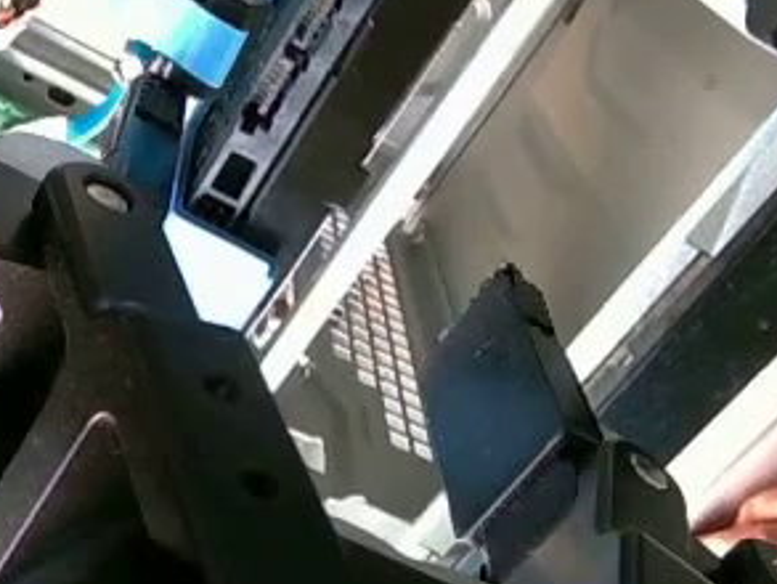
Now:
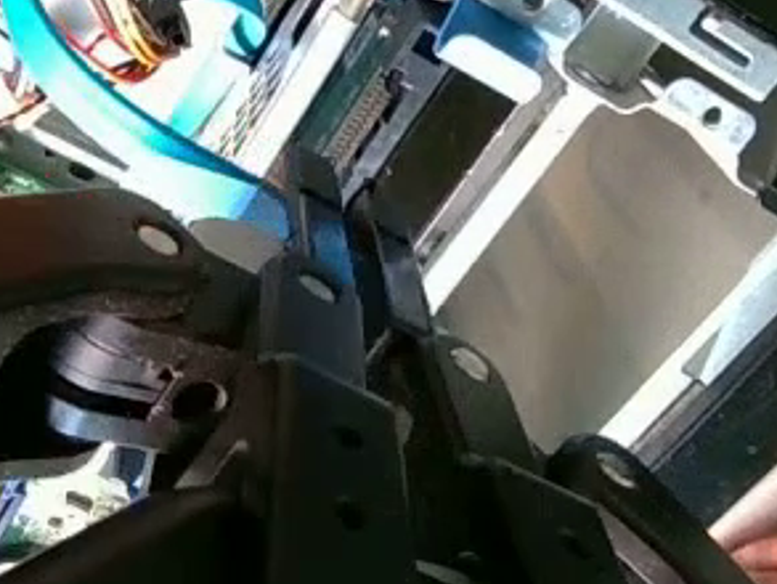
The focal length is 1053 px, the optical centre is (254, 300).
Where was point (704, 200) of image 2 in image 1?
[710, 86]
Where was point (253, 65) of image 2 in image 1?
out of view
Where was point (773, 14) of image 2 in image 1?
out of view
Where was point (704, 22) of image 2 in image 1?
out of view
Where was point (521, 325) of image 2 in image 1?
[516, 242]
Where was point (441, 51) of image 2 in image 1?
out of view
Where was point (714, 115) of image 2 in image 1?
out of view
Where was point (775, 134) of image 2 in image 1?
out of view
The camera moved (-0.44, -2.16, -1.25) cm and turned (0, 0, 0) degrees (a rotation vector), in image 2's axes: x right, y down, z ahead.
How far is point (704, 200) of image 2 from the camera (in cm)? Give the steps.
Same point in image 1: (710, 86)
Lens distortion: small
Without the rotation = (710, 86) rotated by (0, 0, 0) degrees = (710, 86)
Disparity in y = 86 - 200 = -114 px
Pixels from centre = 86 - 300 = -214 px
Depth = (focal length * move down - pixels from centre * move ahead) / disparity = (1053 * (-2.16) - (-214) * (-1.25)) / (-114) = (-2274.48 - 267.5) / (-114) = -2541.98 / (-114) = 22.3 cm
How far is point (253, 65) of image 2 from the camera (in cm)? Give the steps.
Same point in image 1: out of view, so can't triangulate
Estimated depth ~ 23.1 cm
